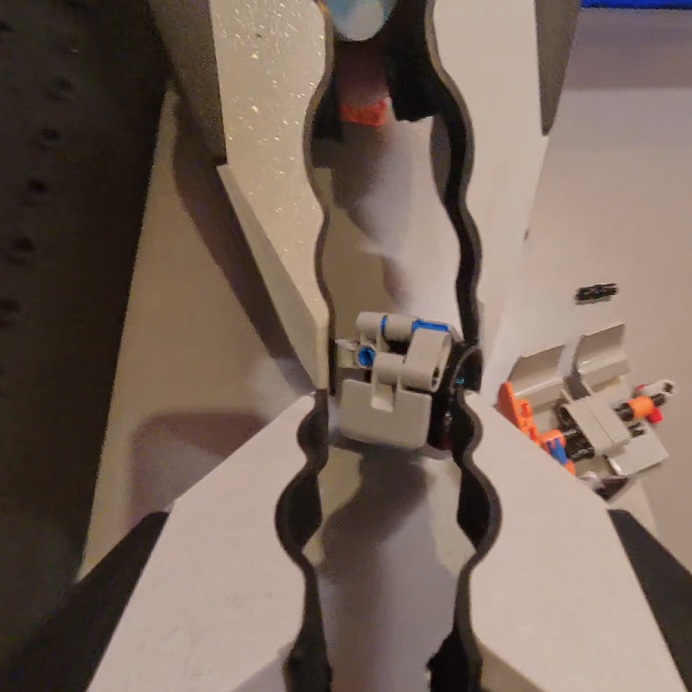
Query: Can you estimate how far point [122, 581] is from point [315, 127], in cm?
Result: 20.0 cm
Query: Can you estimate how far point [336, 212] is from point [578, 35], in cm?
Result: 16.8 cm
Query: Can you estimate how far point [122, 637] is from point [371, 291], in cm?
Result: 17.2 cm
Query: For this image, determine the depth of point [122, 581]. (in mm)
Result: 77 mm
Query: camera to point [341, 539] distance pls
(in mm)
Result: 180 mm
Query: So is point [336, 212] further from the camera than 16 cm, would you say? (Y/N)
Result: Y
